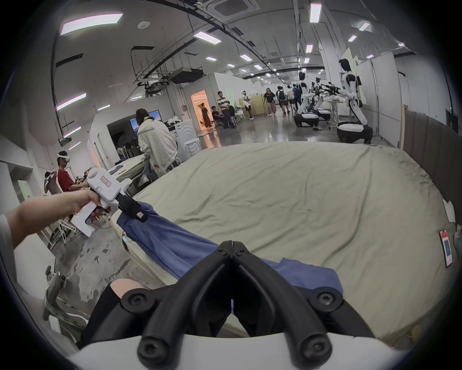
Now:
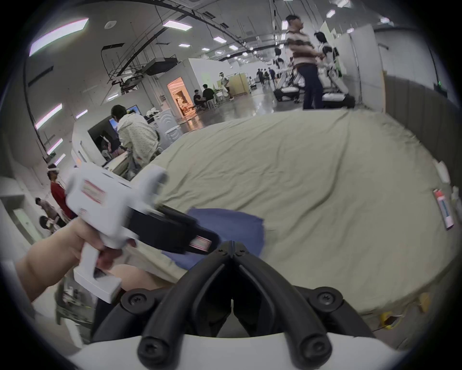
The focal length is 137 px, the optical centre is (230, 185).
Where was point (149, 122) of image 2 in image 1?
[169, 130]
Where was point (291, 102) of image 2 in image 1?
[310, 129]
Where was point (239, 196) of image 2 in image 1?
[267, 231]
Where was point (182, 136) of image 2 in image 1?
[203, 152]
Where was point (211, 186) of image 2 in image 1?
[237, 214]
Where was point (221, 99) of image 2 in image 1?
[241, 117]
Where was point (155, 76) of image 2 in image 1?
[180, 85]
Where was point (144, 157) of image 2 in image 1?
[162, 166]
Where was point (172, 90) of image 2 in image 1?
[195, 101]
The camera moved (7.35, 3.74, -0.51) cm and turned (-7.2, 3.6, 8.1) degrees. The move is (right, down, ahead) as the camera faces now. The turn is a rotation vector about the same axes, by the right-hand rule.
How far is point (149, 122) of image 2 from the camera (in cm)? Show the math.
In image 1: (169, 130)
Lens distortion: too large to triangulate
Depth ≈ 232.7 cm
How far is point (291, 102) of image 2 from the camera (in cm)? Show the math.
In image 1: (310, 129)
Lens distortion: too large to triangulate
Depth ≈ 298.8 cm
